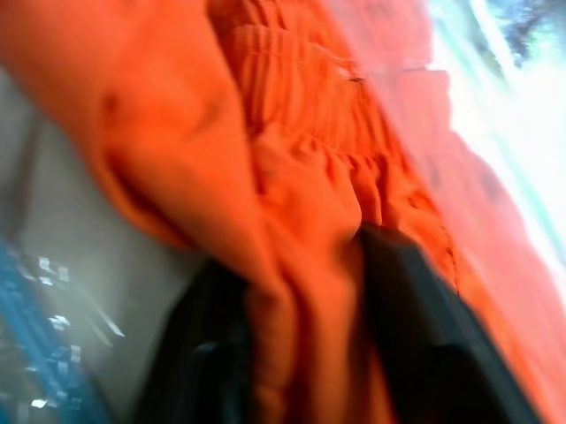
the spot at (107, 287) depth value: 7.8 centimetres
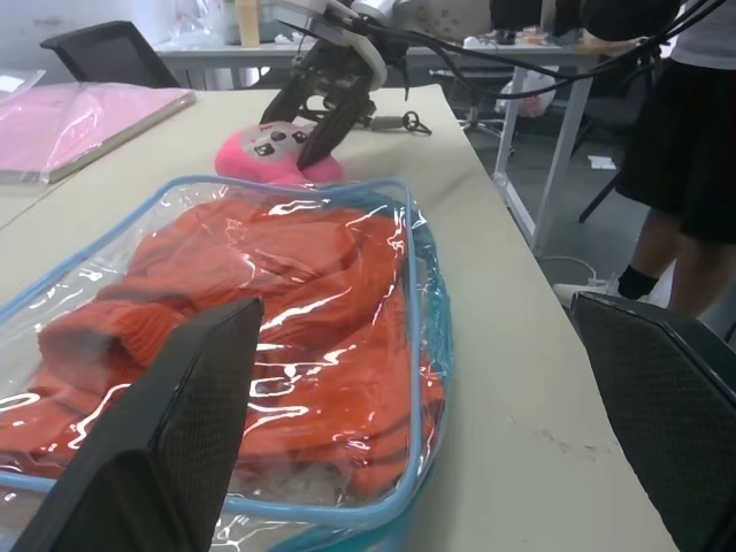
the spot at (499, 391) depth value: 21.5 centimetres
